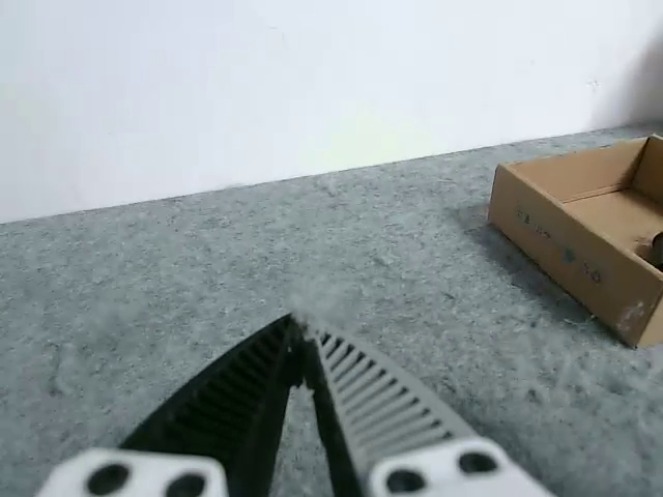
1. Is the spot at pixel (652, 63) more in the foreground than the spot at pixel (136, 327)? Answer yes or no.
no
2. Would you say the spot at pixel (459, 249) sits under 20 centimetres away from the camera? Answer yes or no.
no
3. Depth to the spot at pixel (267, 117), please. Tell me briefly.
Roughly 43.8 centimetres.
4. Depth estimate for the spot at pixel (109, 38), please. Answer in a sentence.
The depth is 37.3 centimetres.
5. Tell me how far into the scene the spot at pixel (233, 146) sits, measured from the camera. Tell me briefly.
About 44.5 centimetres from the camera.
6. Can you tell how far the spot at pixel (454, 61) is from the camera? Answer in a sentence.
It's roughly 45.4 centimetres from the lens.
7. Estimate the true distance between the spot at pixel (459, 249) and the spot at pixel (233, 146). Tell me briefly.
Around 23.3 centimetres, point to point.
